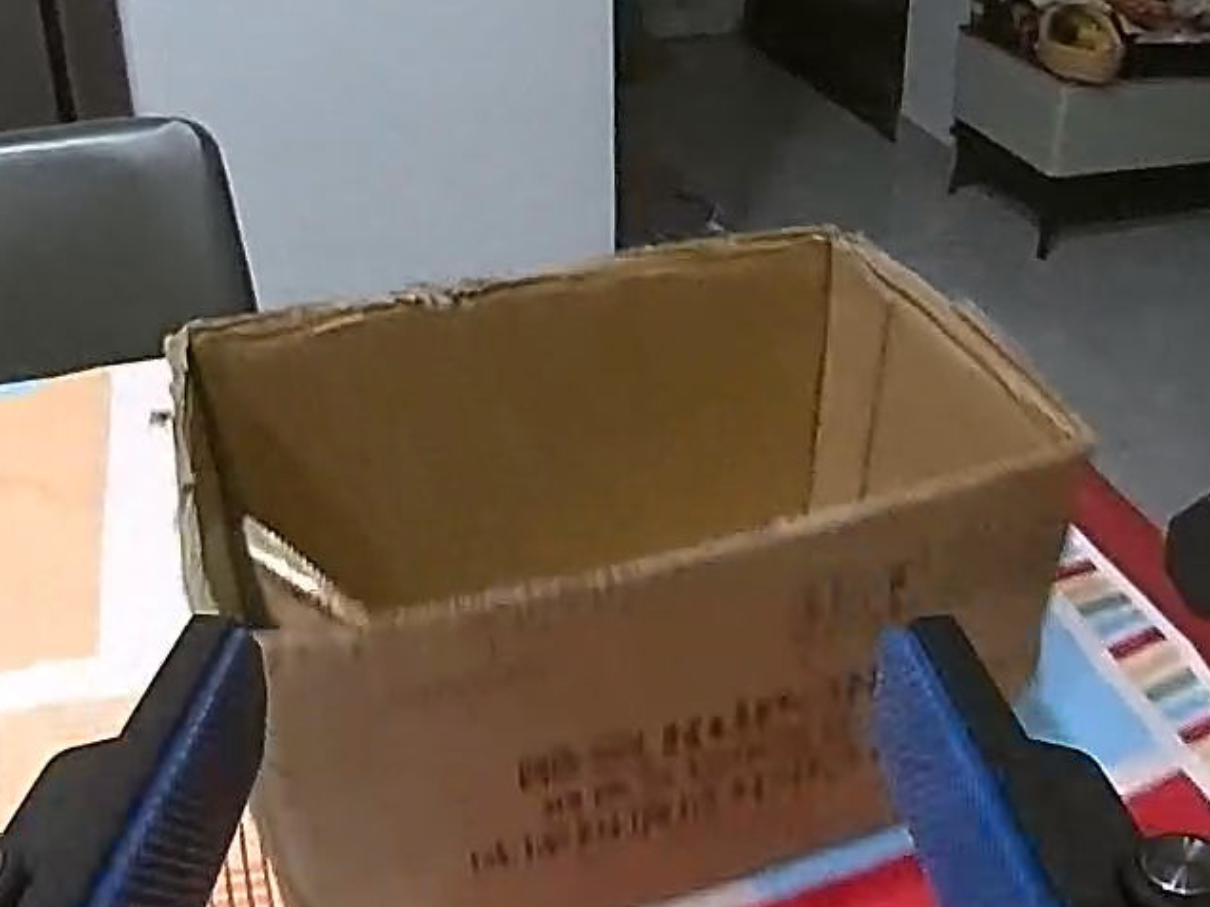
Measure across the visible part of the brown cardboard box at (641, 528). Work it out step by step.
True size ~ 19.8 cm
Edge pixels: (585, 267), (717, 879)
Size in the image = sqrt((717 - 585)**2 + (879 - 267)**2) = 626 px
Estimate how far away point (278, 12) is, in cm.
128.1
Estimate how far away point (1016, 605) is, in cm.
30.5
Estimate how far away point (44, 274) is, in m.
0.649
